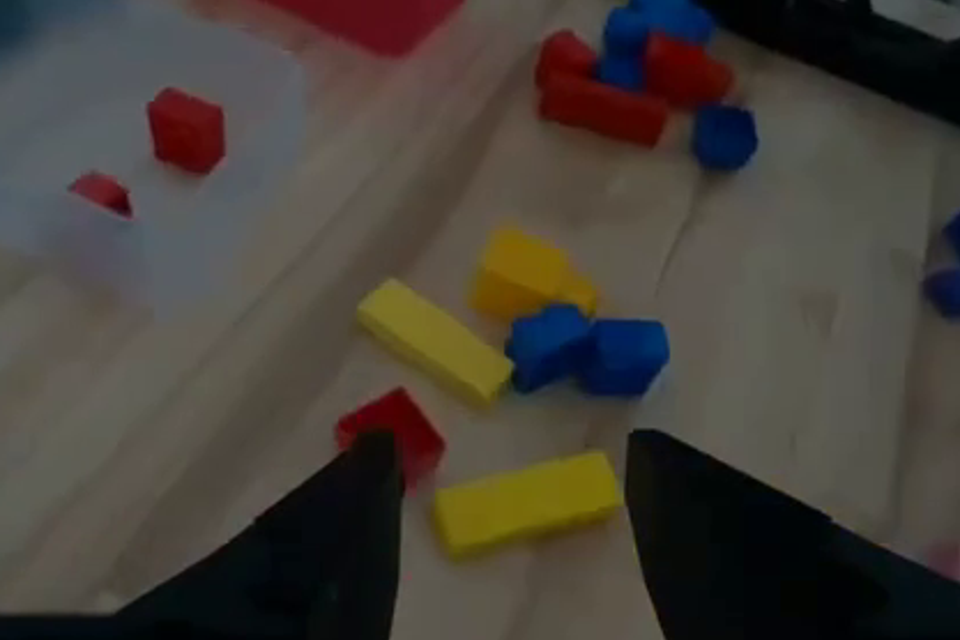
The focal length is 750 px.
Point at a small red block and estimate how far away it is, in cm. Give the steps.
Position in the image: (620, 113)
Edge pixels: (544, 92), (664, 125)
Size in the image = √((664 − 544)² + (125 − 92)²) = 124 px
True size ≈ 7.5 cm
Depth = focal length × true size / size in the image = 750 × 7.5 / 124 = 45.4 cm
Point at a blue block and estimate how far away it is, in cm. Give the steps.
Position in the image: (728, 139)
Edge pixels: (694, 138), (758, 138)
Size in the image = 758 − 694 = 64 px
True size ≈ 3.7 cm
Depth = focal length × true size / size in the image = 750 × 3.7 / 64 = 43.4 cm
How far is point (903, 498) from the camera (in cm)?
34.2
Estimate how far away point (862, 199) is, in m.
0.465
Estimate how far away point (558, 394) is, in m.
0.343
